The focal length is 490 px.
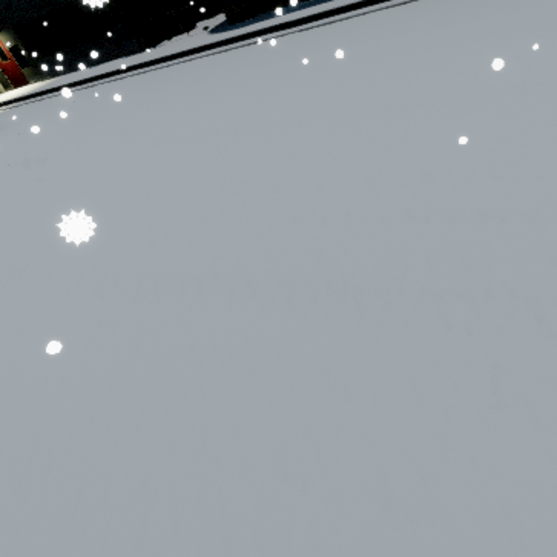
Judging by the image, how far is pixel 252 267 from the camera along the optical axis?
4.74 metres

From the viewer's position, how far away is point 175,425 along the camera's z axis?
3.52 metres

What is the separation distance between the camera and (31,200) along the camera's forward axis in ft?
30.8

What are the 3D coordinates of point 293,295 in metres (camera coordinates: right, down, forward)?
(0.14, 0.14, 4.16)

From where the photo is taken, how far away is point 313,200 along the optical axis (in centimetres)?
537

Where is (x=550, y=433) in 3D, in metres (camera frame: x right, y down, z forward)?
(1.40, 0.79, 2.45)

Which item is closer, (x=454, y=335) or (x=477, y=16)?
(x=454, y=335)

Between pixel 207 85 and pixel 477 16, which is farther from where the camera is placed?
pixel 207 85

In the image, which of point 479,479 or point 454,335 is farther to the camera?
point 454,335

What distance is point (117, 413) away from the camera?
3.84 meters

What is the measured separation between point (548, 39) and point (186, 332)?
642 cm

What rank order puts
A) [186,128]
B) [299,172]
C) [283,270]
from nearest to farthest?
1. [283,270]
2. [299,172]
3. [186,128]

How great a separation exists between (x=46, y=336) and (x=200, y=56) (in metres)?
12.8

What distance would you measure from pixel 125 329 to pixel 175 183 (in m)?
3.26

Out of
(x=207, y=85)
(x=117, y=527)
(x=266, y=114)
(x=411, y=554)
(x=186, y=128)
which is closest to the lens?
(x=411, y=554)

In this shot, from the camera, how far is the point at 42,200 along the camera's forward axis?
30.0ft

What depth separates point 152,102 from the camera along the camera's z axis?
12.7 m

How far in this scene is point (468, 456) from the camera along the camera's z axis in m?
2.53

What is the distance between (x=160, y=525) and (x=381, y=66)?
7.82 m

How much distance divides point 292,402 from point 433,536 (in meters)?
1.23

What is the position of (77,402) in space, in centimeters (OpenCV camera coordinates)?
(-162, 100, 414)

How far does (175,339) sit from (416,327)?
81.6 inches

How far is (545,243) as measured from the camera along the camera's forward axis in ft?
11.6
